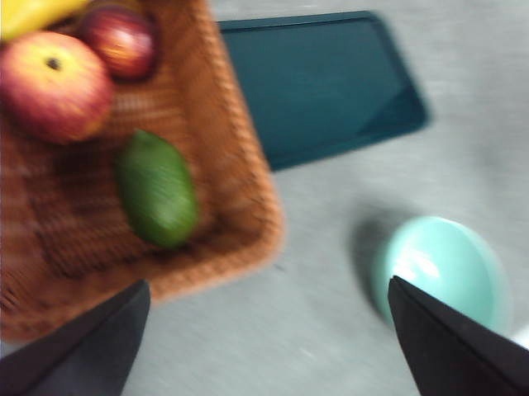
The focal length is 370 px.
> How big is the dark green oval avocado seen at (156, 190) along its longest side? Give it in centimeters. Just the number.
8.9
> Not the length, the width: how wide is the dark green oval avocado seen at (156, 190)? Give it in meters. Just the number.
0.050
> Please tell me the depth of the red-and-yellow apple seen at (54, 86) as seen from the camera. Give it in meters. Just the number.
0.237
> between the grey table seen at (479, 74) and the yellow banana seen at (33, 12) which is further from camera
grey table
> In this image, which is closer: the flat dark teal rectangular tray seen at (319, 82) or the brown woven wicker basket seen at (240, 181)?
brown woven wicker basket
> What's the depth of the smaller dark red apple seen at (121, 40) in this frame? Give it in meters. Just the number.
0.274
